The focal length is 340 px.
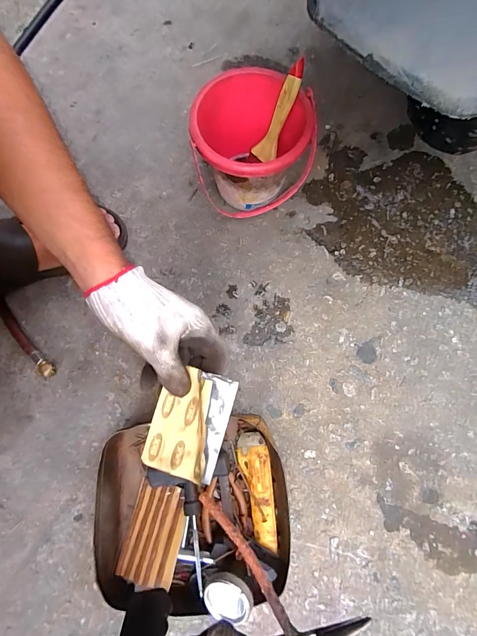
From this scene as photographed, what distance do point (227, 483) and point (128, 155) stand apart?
0.524 m

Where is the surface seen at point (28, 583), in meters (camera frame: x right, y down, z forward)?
(-0.257, 0.325, 0.415)

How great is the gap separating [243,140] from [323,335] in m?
0.297

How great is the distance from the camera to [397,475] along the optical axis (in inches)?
16.98

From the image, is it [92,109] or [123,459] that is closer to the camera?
[123,459]

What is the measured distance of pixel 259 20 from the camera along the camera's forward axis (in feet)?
2.080

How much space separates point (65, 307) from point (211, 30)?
561 millimetres

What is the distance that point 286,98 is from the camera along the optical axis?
16.65 inches

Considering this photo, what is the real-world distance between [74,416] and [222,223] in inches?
13.85

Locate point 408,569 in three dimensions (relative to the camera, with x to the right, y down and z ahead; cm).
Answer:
(20.4, 30.2, 40.6)

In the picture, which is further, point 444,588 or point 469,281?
point 469,281

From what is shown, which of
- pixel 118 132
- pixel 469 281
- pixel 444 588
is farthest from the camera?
pixel 118 132

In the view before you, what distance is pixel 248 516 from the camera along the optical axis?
0.402 meters

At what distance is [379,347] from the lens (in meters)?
0.474

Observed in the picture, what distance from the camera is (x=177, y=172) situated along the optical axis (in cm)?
54.6

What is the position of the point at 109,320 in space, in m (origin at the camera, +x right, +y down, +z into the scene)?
(-0.107, 0.002, 0.281)

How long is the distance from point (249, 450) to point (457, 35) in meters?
0.401

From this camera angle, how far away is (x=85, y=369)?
18.62 inches

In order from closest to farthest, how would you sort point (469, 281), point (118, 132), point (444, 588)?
point (444, 588)
point (469, 281)
point (118, 132)

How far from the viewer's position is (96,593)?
0.406 m

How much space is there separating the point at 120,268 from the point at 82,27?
643mm

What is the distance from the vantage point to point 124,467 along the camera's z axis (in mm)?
431
